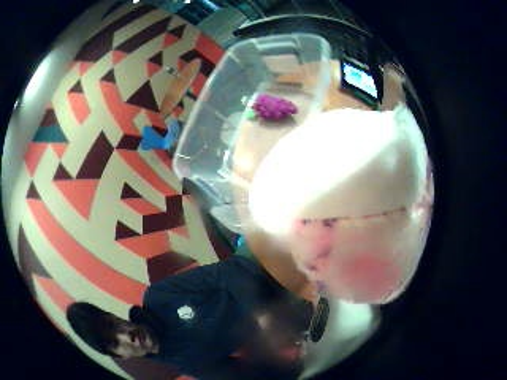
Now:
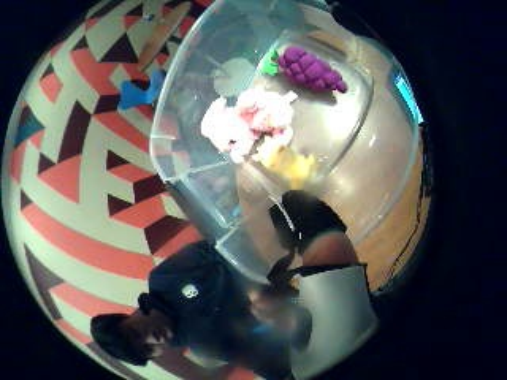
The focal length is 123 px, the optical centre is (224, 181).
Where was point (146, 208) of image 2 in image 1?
[152, 240]
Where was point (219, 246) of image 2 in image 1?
[212, 209]
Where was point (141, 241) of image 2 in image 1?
[142, 269]
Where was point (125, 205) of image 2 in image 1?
[132, 233]
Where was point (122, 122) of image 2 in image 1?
[141, 161]
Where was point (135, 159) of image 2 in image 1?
[148, 194]
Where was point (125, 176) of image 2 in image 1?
[137, 208]
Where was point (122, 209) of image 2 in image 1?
[128, 237]
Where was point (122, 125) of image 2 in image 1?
[140, 164]
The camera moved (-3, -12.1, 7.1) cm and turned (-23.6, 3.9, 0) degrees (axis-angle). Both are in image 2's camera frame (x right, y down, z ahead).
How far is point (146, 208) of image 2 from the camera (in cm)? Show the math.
Match in image 1: (152, 240)
Lens distortion: too large to triangulate
Depth by eye ≈ 102.0 cm
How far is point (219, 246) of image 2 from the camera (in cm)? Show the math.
Match in image 1: (212, 209)
Lens distortion: small
Without the rotation = (212, 209) rotated by (23.6, -3.9, 0) degrees = (203, 158)
Disparity in y = 158 − 246 = -88 px
Pixels from centre = 158 − 181 = -23 px
Depth = (focal length × move down − pixels from centre × move ahead) / disparity = (123 × (-12.1) − (-23) × 7.1) / (-88) = (-1488.3 − (-163.3)) / (-88) = -1325 / (-88) = 15.1 cm
